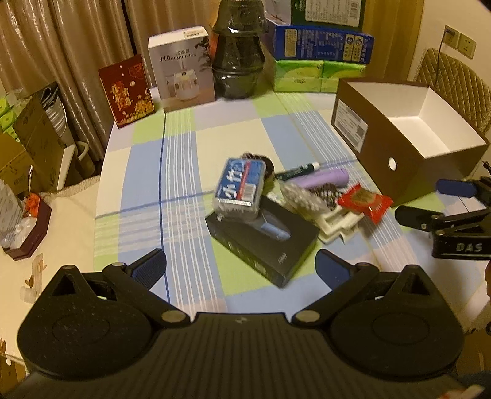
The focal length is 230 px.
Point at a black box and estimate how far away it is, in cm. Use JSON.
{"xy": [275, 243], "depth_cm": 26.2}
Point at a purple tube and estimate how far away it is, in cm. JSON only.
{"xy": [338, 178], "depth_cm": 34.9}
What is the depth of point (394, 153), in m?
0.297
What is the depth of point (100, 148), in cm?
143.4
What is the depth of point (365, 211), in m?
0.277
